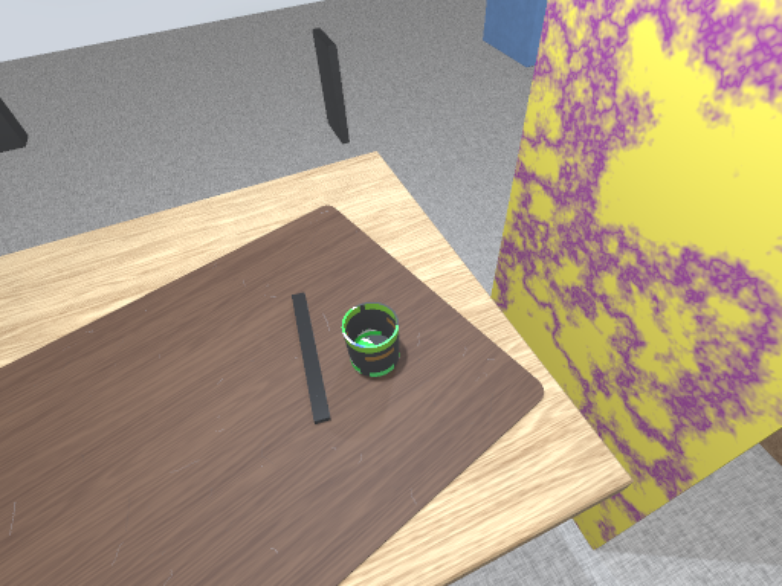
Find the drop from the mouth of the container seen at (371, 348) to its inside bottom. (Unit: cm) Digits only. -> 5
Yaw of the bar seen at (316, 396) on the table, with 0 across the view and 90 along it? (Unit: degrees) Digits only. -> 74
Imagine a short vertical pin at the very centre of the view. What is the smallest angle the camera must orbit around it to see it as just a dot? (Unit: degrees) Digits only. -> 41
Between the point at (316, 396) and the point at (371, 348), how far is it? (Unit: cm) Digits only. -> 8
